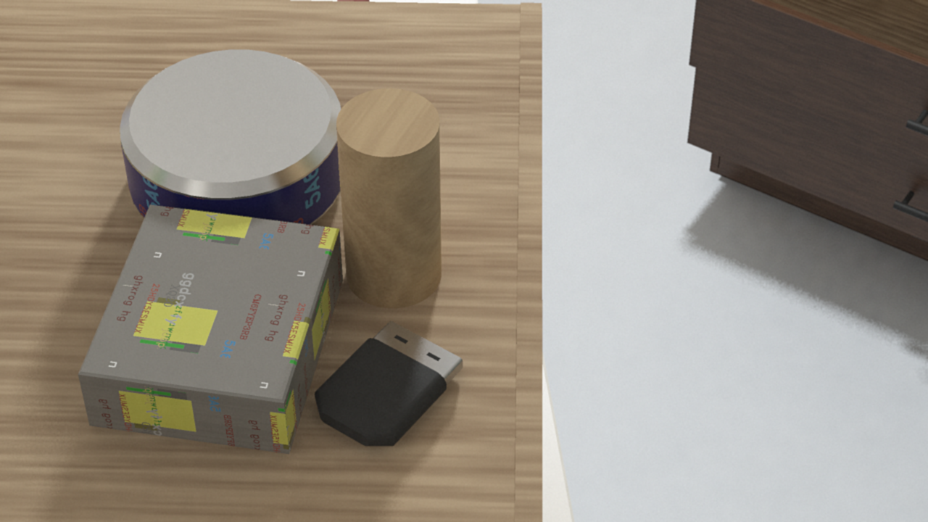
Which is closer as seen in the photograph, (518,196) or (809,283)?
(518,196)

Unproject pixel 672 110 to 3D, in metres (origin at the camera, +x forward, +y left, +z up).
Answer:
(2.862, -0.317, 0.229)

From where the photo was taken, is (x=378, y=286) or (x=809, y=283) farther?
(x=809, y=283)

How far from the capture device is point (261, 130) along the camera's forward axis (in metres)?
0.713

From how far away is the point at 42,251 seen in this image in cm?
71.8

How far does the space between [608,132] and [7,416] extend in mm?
2213

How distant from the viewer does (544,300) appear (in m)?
2.586

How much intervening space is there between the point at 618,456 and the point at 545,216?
44.4 cm

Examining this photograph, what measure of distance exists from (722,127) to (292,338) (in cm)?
191.2

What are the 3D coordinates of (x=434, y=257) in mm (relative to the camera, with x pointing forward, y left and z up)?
(691, 11, 1)

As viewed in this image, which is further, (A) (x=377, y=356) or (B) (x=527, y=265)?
(B) (x=527, y=265)

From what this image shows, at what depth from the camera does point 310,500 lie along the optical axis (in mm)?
635

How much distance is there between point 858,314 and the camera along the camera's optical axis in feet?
8.424

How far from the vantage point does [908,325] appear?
255.3 centimetres

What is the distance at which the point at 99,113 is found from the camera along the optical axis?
2.536ft

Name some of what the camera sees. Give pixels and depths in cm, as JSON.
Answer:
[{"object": "cylinder", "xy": [391, 196], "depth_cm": 65.6}, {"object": "can", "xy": [234, 138], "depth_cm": 71.0}]

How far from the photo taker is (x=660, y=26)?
9.854 ft
